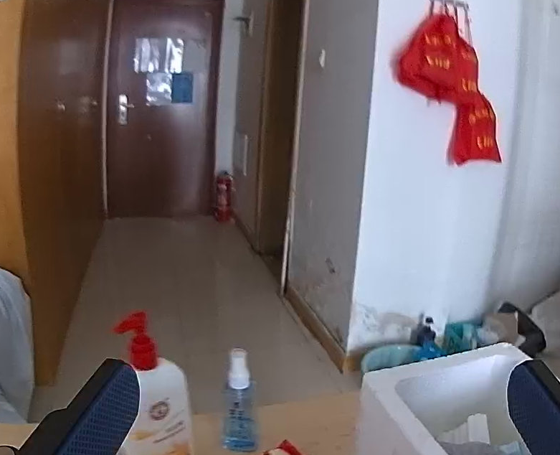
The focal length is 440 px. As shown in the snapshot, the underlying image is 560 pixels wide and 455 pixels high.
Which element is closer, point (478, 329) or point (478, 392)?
point (478, 392)

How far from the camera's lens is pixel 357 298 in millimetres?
1752

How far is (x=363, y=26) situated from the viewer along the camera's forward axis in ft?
5.046

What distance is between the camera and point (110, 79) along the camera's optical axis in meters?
3.547

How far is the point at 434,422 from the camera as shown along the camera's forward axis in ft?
1.233

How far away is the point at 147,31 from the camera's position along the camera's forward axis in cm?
352.2

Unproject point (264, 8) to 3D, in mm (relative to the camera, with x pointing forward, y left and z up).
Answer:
(2909, 136, 1575)

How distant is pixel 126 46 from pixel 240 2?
109.6 cm

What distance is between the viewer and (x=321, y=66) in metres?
1.963

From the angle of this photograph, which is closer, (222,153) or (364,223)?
(364,223)

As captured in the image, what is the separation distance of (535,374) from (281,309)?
2.383m

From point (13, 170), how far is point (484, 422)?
155.0cm

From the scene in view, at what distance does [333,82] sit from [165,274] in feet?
5.468

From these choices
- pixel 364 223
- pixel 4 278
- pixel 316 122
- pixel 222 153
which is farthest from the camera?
pixel 222 153

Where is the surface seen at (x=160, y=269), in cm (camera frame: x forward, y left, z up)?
(289.3, 80.8, -27.9)

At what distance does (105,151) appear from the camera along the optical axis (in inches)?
146.24

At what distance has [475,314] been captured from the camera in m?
1.980

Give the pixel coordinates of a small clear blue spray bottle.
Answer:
[239, 413]
